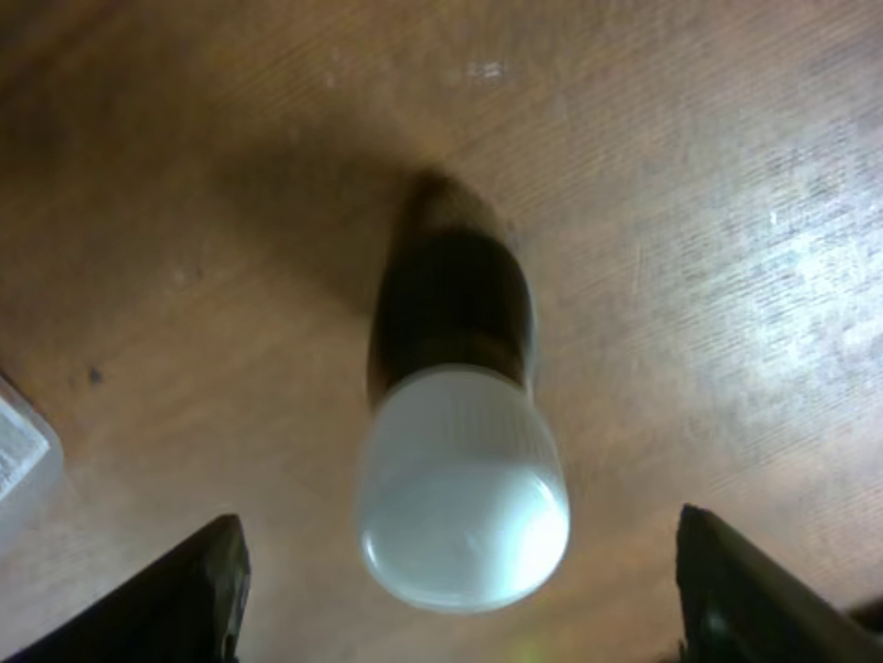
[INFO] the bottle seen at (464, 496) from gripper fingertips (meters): 0.022
